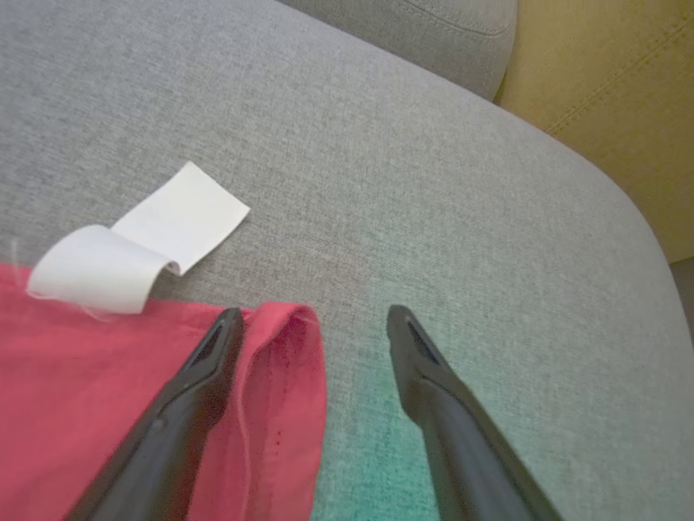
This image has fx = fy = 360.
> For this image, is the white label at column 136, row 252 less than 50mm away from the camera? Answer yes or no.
No.
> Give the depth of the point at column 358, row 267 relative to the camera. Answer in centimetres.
I'd estimate 12.9cm.
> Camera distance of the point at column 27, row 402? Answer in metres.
Roughly 0.069m.
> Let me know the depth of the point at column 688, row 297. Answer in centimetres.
Estimated at 45.8cm.
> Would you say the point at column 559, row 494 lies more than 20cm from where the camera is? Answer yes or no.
No.
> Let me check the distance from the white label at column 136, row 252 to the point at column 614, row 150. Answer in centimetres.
approx 39.0cm
